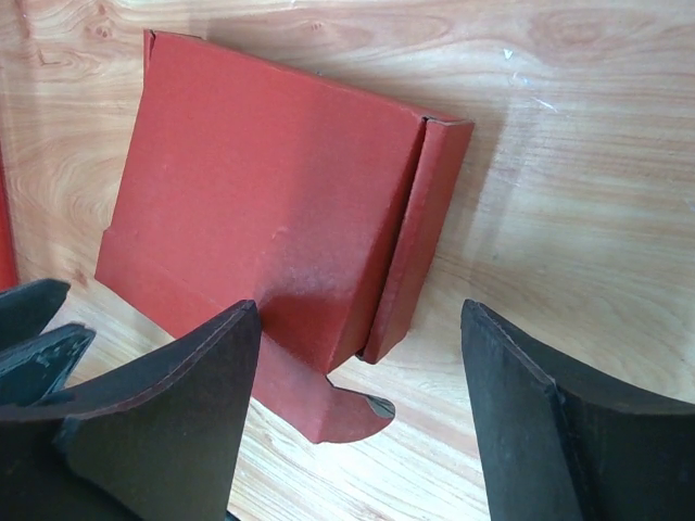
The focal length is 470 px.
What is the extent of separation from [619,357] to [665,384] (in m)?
0.013

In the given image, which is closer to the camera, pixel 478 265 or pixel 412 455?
pixel 478 265

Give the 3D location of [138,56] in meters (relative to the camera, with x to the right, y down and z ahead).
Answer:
(-0.102, -0.100, 0.228)

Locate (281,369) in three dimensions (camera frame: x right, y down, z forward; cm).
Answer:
(-2.1, 3.5, 14.8)

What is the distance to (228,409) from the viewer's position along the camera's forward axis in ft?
0.382

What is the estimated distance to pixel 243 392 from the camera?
130 millimetres

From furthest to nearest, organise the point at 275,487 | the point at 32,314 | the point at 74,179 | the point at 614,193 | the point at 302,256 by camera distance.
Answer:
1. the point at 74,179
2. the point at 275,487
3. the point at 32,314
4. the point at 302,256
5. the point at 614,193

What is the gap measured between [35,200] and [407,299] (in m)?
0.314

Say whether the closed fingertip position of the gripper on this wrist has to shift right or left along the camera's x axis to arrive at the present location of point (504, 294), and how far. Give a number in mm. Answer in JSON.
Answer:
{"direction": "right", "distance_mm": 52}

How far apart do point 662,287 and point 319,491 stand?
0.588 ft

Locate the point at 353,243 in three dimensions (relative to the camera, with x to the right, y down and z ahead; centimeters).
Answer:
(0.2, -0.5, 13.2)

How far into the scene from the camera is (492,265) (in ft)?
0.482

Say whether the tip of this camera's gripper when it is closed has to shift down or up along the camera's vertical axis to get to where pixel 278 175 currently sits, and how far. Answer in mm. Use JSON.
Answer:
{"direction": "up", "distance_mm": 44}

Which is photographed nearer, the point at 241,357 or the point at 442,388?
the point at 241,357

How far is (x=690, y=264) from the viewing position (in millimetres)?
115

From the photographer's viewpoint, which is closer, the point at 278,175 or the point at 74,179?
the point at 278,175

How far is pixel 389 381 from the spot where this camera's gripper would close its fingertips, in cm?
5.0

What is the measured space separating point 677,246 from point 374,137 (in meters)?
0.084

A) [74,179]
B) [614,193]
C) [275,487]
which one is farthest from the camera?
[74,179]

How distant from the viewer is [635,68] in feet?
0.367

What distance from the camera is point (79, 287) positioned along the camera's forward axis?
33.2 cm

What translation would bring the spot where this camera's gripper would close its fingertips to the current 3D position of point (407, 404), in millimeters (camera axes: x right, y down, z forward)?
(25, 39, 32)

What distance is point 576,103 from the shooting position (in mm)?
122

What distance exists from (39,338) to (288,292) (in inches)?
4.92

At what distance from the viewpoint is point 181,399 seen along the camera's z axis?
0.088 m

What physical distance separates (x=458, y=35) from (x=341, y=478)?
0.620 feet

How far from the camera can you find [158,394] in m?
0.078
